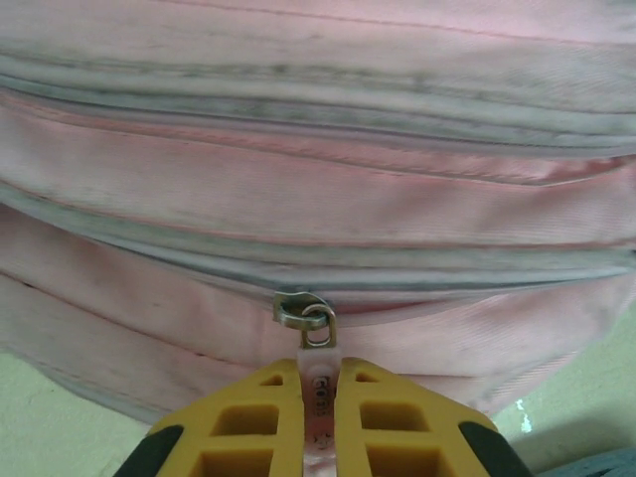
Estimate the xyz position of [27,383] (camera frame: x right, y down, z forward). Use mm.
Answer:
(-127, 64, 170)

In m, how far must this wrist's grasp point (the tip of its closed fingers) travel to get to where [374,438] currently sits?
0.034

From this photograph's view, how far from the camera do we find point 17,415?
0.553 feet

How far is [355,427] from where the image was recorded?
0.063 metres

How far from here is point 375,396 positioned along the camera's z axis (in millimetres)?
73

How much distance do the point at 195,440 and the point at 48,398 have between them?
0.154 meters

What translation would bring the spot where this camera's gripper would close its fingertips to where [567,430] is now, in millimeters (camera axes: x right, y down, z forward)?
(131, 66, 109)

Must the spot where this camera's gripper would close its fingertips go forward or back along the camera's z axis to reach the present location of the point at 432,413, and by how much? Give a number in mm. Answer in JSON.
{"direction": "back", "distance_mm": 27}

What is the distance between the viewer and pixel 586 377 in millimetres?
206

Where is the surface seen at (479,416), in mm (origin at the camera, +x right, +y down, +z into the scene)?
(28, 30, 65)

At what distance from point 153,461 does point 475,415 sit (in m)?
0.051

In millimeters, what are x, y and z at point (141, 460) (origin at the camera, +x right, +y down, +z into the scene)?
(-25, 32, 56)

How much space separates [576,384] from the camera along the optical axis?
20.5cm

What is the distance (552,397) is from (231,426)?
0.650ft

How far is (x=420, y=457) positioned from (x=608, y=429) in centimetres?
21.3

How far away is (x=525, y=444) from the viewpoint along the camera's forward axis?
7.83 inches

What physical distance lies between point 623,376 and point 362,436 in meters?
0.222

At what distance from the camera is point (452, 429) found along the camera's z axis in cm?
6.1

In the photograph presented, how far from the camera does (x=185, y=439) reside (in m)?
0.061

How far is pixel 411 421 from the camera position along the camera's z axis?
7.0 cm

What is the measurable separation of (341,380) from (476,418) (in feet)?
0.089

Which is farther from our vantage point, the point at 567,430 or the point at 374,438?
the point at 567,430
